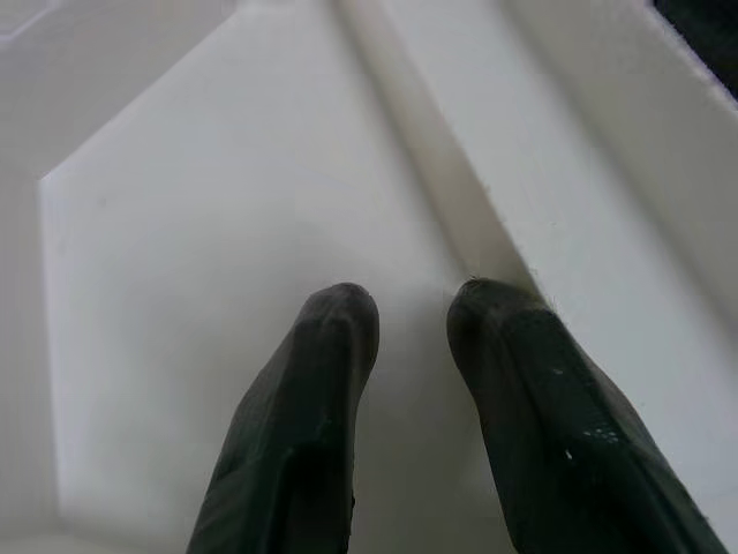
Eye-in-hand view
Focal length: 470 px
please estimate depth for pixel (712,394)
Use cm. Number only.

9.2

how far is pixel (115,491) from pixel (685,339) in real life
Use cm. Number only.

14.0

Distance from camera: which is greater, pixel (349,201) or pixel (638,314)?

pixel (349,201)

Quick sanity check: pixel (115,491) more than 5 centimeters out from the camera? (Y/N)

Y

depth from camera for pixel (379,82)
Use cm. Number only.

13.3

How far does the camera sit from pixel (385,244) (cm)? Number only.

11.8

